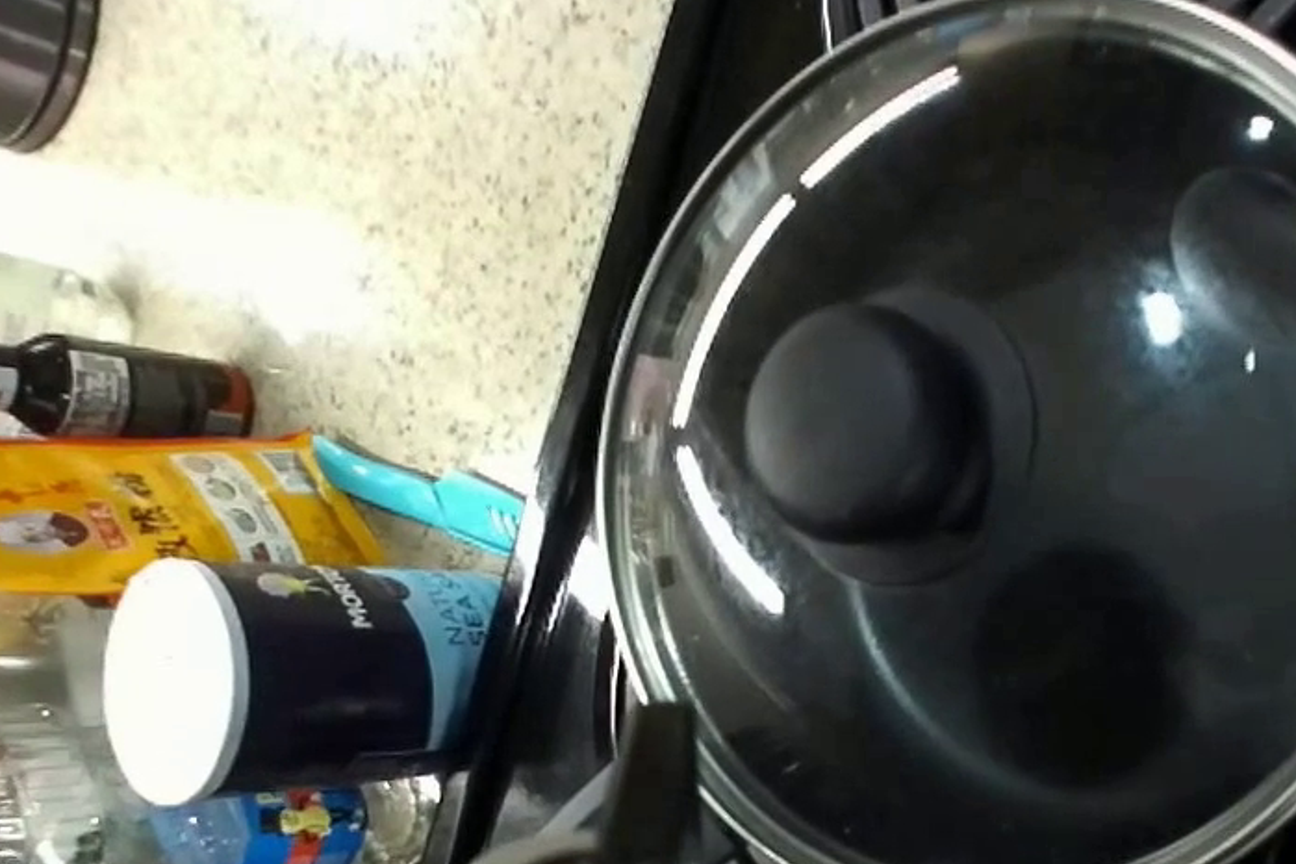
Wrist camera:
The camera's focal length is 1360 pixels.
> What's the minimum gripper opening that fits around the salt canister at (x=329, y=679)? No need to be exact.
3in
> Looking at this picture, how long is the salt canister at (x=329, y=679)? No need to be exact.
5in
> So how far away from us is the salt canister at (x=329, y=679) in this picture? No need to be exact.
19in
